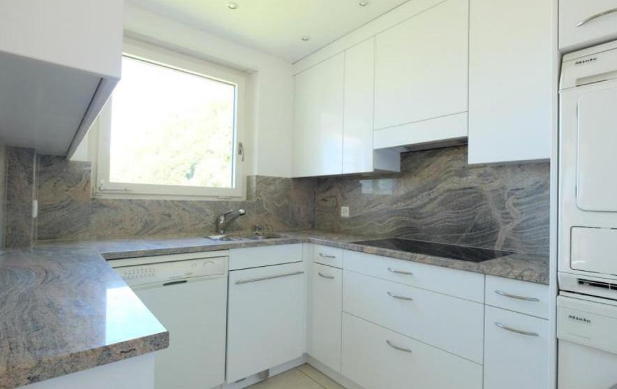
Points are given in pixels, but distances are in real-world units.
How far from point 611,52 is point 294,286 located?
1905 mm

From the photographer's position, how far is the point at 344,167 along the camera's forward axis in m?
2.45

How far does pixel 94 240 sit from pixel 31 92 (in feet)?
4.91

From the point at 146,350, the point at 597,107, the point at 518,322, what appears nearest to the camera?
the point at 146,350

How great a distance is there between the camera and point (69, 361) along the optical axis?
500 mm

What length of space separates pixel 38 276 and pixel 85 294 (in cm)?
33

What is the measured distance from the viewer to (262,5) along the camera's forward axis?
6.83 ft

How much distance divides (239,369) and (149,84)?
80.2 inches

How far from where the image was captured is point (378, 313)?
5.95 feet

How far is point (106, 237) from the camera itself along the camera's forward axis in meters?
2.02

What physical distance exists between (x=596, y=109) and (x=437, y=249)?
1.04 metres

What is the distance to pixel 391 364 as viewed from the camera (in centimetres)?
174

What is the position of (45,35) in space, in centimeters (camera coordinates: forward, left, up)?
(52, 43, 26)

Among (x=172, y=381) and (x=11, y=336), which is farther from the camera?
(x=172, y=381)

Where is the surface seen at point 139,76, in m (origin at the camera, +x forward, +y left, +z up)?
(2.26, 1.20, 0.83)

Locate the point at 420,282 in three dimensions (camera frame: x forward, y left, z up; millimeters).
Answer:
(1628, -568, -449)

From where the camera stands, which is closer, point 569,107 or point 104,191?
point 569,107

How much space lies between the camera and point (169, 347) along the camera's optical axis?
167 cm

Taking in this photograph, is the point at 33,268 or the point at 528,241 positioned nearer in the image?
the point at 33,268

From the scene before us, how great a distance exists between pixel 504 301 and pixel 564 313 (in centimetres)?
27

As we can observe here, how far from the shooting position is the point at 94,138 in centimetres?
205

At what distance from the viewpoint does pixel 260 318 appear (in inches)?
80.1

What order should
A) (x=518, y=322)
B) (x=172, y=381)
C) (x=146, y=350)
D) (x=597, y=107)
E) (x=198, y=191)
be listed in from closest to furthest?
(x=146, y=350) → (x=597, y=107) → (x=518, y=322) → (x=172, y=381) → (x=198, y=191)
